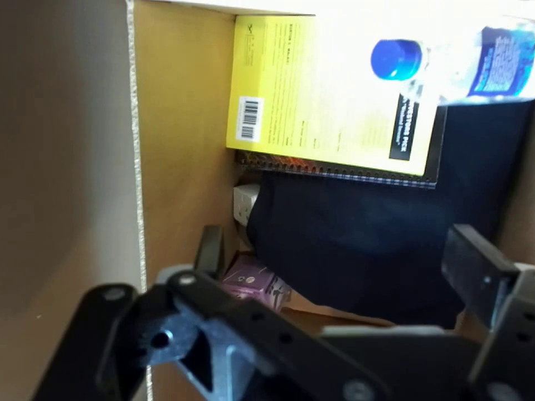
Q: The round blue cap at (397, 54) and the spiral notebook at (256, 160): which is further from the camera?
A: The more distant is the spiral notebook.
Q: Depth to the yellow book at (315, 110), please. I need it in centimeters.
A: That's 41.5 cm.
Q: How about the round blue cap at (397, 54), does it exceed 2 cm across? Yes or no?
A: yes
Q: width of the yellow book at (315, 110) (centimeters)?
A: It measures about 13.0 cm.
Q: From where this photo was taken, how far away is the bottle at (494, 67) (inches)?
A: Looks like 11.8 in.
